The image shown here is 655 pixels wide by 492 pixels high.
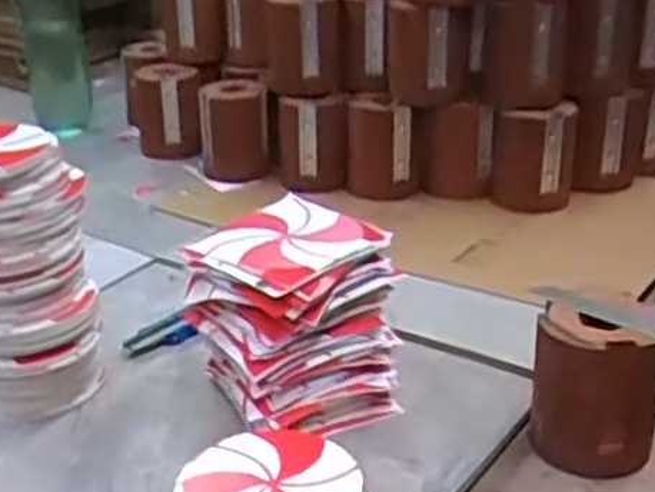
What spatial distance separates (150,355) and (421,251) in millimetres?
433

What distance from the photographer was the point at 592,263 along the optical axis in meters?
1.027

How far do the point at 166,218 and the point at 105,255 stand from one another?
3.21 inches

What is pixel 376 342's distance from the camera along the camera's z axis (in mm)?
636

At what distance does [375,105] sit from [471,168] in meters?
0.121

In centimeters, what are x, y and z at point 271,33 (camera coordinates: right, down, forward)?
(-6.4, -23.9, 105.1)

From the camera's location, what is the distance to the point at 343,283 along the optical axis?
23.79 inches

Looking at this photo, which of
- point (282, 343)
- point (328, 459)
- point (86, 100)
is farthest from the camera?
point (86, 100)

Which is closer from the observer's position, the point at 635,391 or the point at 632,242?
the point at 635,391

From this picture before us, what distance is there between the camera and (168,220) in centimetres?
96.1

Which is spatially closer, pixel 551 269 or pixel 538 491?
pixel 538 491

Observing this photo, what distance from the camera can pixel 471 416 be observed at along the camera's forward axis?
2.166ft

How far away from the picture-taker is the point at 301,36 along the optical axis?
1.015 metres

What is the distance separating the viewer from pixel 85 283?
24.84 inches

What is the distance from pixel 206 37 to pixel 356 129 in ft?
1.077

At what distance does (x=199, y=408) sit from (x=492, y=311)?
0.267 meters

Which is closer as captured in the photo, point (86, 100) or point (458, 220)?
point (458, 220)

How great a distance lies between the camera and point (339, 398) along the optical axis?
62.4 centimetres

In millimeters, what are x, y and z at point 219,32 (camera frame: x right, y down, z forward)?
(-138, -272, 1180)

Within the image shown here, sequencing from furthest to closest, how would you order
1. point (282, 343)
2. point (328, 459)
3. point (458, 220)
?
point (458, 220), point (282, 343), point (328, 459)

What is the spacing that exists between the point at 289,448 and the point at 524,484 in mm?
165

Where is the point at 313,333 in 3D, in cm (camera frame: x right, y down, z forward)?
(-0.9, 5.8, 60.4)

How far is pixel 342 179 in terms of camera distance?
1.008m
